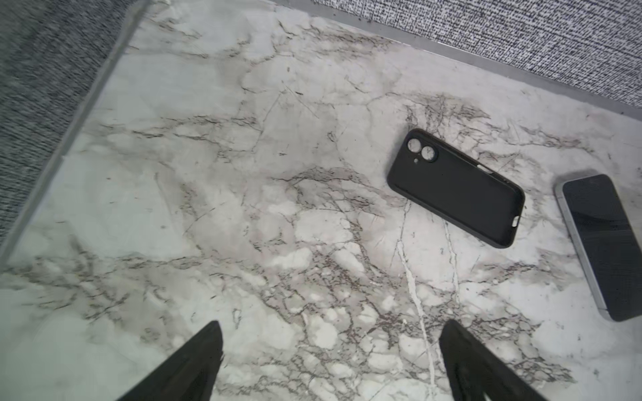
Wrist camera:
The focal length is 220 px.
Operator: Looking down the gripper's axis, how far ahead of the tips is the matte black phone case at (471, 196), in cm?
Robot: ~16.9 cm
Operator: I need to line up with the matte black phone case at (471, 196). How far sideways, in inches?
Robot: right 6.5 in
